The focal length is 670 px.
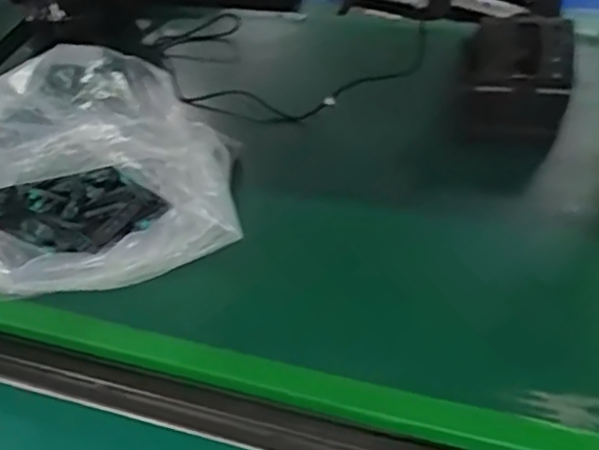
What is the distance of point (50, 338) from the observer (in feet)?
1.407

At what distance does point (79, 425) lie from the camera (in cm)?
47.9

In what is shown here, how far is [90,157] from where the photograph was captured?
1.320 ft

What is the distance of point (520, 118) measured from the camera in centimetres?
59.7

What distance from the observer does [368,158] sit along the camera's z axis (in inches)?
24.38

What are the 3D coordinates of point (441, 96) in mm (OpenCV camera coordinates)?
(109, -101, 593)

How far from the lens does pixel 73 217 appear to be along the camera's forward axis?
49.4 cm

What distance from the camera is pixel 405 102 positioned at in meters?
0.599

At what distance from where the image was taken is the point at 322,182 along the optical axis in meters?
0.632

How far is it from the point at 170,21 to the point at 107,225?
34.5cm

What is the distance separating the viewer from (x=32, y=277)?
0.436 meters

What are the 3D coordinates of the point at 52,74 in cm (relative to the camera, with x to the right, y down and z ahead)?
(-16.3, -9.9, 42.9)

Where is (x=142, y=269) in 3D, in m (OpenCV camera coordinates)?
(-0.109, 0.030, 0.450)
